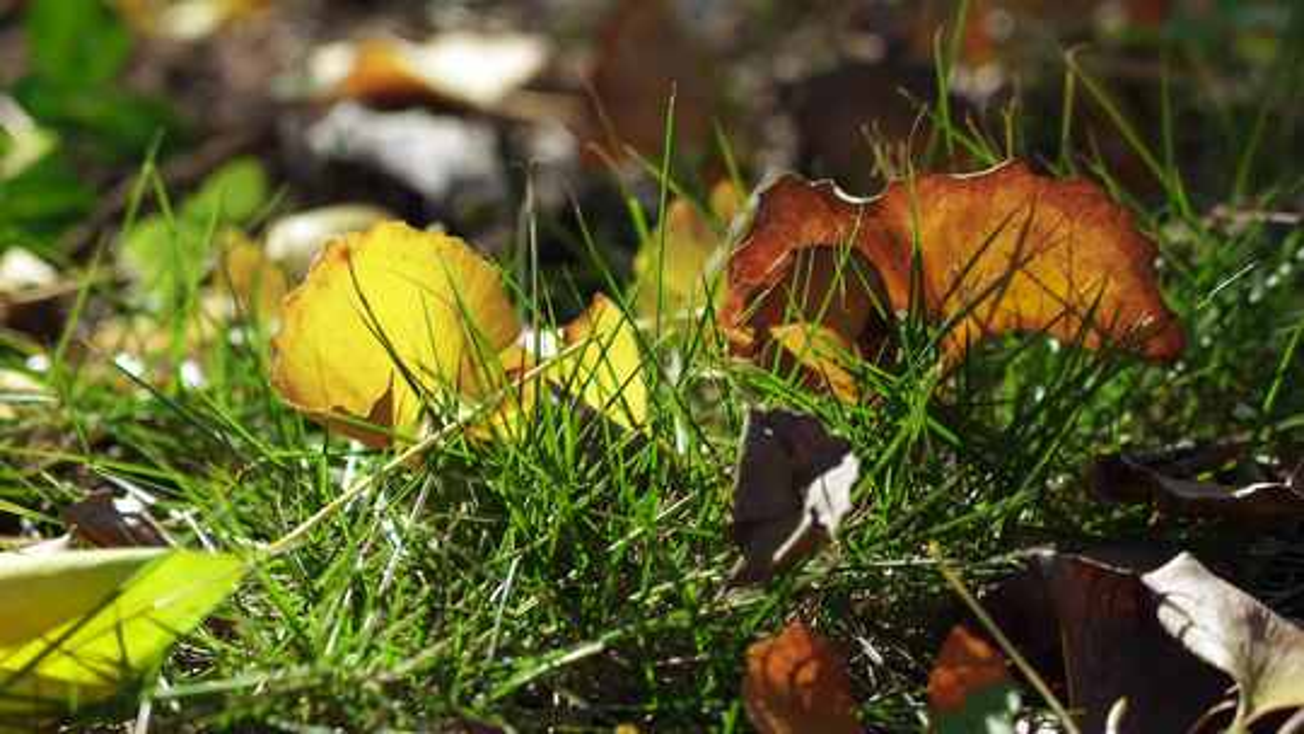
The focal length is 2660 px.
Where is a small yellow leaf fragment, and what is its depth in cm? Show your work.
Position in the image: (389, 329)
Endpoints: (274, 382), (501, 278)
Apparent size = sqrt((501 - 274)**2 + (382 - 278)**2) = 250 px
True size ~ 4.3 cm
Distance from the camera = focal length * true size / apparent size = 2660 * 4.3 / 250 = 45.8 cm
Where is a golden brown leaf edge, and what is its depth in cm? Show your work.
Position in the image: (957, 264)
Endpoints: (730, 259), (1150, 269)
Apparent size = sqrt((1150 - 730)**2 + (269 - 259)**2) = 420 px
True size ~ 7.2 cm
Distance from the camera = focal length * true size / apparent size = 2660 * 7.2 / 420 = 45.6 cm
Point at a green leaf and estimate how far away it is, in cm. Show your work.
Position in the image: (100, 117)
Endpoints: (15, 95), (179, 136)
Apparent size = sqrt((179 - 15)**2 + (136 - 95)**2) = 169 px
True size ~ 4.9 cm
Distance from the camera = focal length * true size / apparent size = 2660 * 4.9 / 169 = 77.1 cm
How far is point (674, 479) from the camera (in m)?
0.448
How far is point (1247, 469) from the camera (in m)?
0.478
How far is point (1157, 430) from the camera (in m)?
0.506
